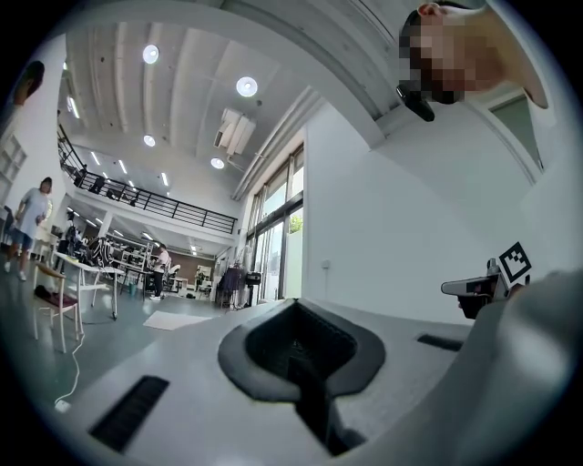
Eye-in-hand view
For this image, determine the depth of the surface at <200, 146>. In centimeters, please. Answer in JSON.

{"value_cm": 451.0}

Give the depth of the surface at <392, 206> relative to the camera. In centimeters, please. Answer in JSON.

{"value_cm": 101.7}

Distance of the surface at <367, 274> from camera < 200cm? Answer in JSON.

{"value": true}

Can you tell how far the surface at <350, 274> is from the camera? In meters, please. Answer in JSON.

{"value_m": 1.194}

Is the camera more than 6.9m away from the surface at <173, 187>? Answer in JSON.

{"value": false}

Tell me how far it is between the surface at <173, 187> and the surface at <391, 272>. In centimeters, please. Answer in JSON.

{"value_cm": 699.3}

